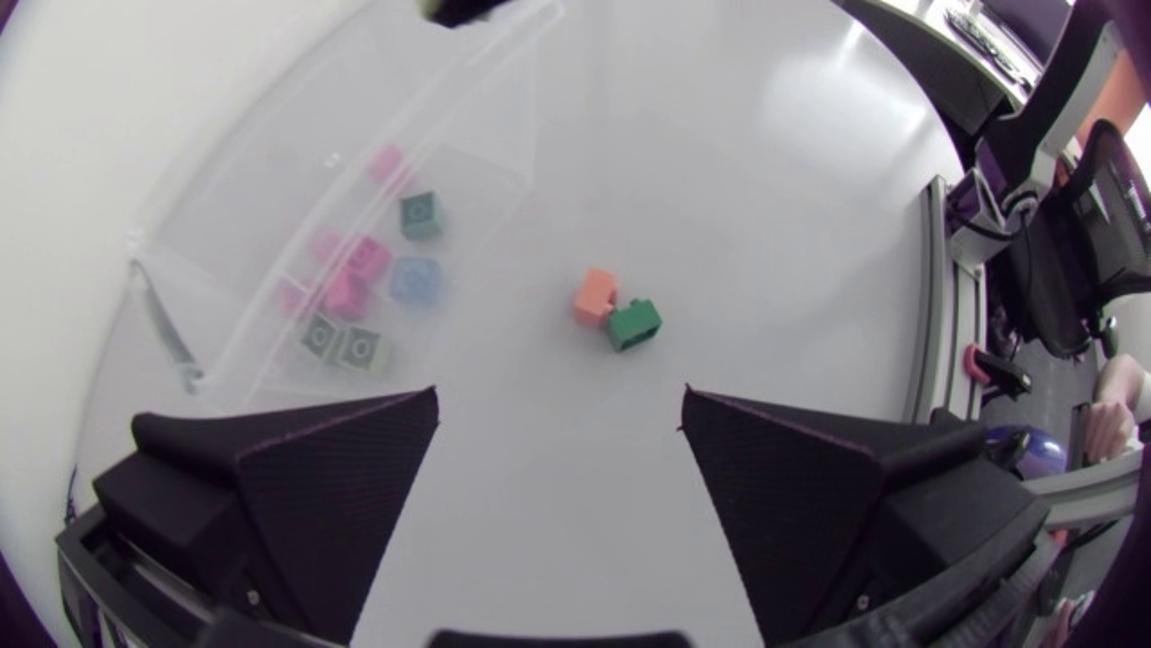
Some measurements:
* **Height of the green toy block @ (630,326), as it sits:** 30 millimetres
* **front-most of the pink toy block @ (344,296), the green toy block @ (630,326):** the pink toy block
